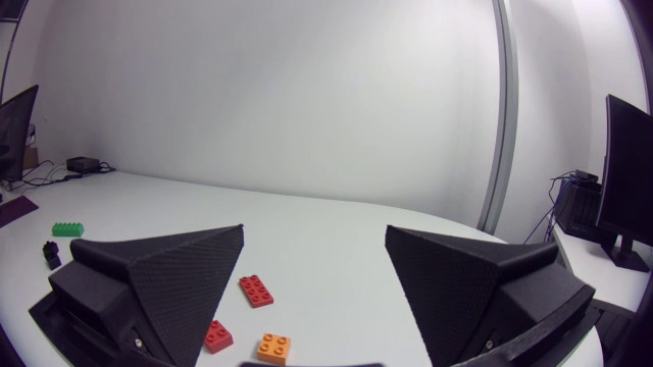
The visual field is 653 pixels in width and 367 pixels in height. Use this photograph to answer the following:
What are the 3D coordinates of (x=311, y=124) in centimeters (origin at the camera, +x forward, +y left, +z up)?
(76.6, 2.0, 15.7)

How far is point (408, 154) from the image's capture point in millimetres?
780

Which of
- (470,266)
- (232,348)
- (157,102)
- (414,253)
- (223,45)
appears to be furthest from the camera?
(157,102)

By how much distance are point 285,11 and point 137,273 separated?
0.868 m

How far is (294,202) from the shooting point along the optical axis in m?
0.729

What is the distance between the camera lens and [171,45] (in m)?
0.699

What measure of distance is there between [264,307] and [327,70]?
2.286 ft

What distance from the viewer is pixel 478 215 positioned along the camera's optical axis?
2.706 feet

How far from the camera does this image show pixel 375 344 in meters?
0.224

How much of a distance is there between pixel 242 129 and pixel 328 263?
0.559 meters

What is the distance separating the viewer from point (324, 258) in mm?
429

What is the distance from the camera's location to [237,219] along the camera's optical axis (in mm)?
553

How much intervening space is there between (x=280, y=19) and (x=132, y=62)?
0.706 meters

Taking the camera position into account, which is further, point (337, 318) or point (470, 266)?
point (337, 318)

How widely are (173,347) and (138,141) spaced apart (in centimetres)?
106.2

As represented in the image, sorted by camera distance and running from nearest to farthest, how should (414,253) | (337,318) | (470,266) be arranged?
(470,266), (414,253), (337,318)

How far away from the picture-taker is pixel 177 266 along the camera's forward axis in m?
0.061

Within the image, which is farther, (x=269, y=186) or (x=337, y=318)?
(x=269, y=186)

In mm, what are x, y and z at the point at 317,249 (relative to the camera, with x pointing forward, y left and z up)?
(460, 0, -159)

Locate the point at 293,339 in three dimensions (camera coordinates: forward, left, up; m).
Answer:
(0.228, 0.030, -0.204)

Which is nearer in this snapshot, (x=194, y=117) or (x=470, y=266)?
(x=470, y=266)

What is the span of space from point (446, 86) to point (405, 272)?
2.768ft

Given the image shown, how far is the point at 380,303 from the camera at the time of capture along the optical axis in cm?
30.5
